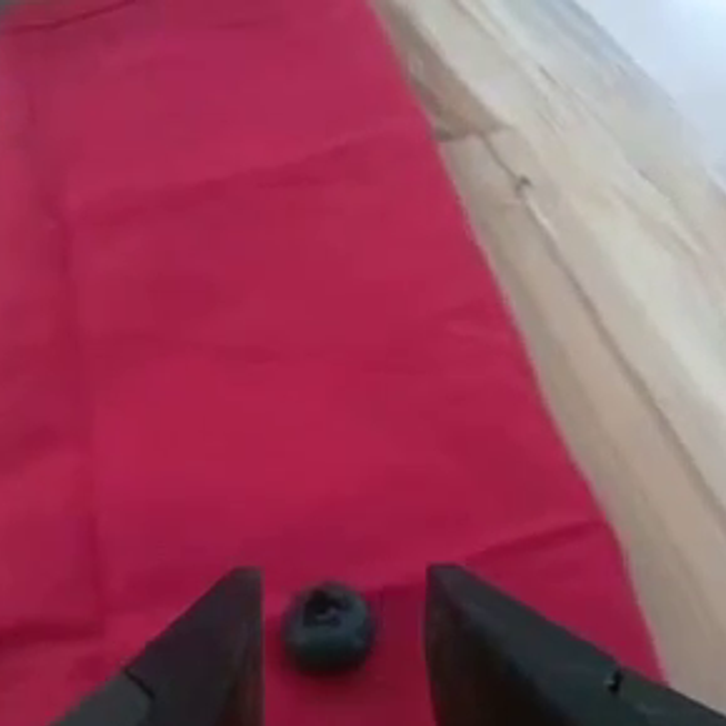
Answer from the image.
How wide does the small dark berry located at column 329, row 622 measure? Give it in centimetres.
Roughly 1.5 centimeters
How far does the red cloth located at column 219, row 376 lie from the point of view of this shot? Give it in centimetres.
Roughly 16.8 centimeters
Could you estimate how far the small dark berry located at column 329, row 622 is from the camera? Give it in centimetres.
Roughly 12.9 centimeters
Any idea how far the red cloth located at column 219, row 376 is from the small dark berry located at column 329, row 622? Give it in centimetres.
Roughly 6.1 centimeters
